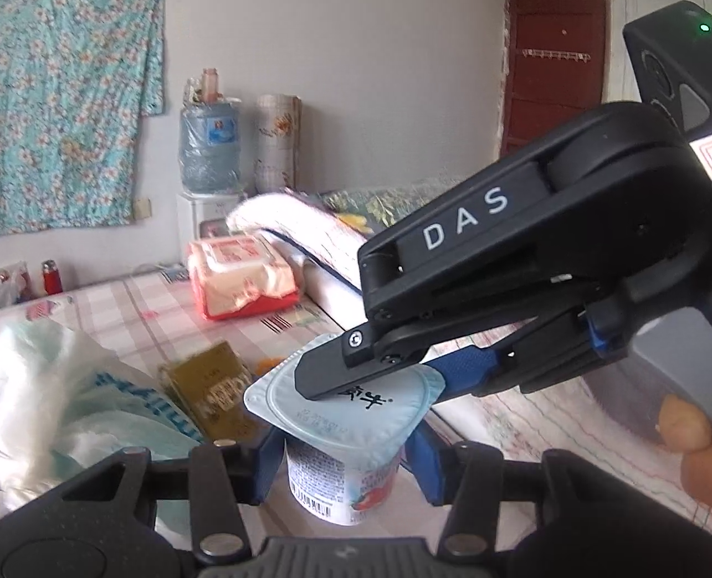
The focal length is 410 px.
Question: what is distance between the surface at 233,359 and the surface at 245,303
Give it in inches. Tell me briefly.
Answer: Going straight from the surface at 233,359 to the surface at 245,303 covers 6.5 in.

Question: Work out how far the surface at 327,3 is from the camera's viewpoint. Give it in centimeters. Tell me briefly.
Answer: From the lens, the surface at 327,3 is about 174.1 cm away.

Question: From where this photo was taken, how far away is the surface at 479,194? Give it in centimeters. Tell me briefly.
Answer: The distance between the lens and the surface at 479,194 is 7.0 cm.

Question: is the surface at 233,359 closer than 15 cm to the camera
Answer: No

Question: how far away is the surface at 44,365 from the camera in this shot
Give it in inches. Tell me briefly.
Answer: The depth of the surface at 44,365 is 7.5 in.

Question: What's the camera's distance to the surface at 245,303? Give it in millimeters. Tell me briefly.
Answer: The camera is separated from the surface at 245,303 by 457 mm.

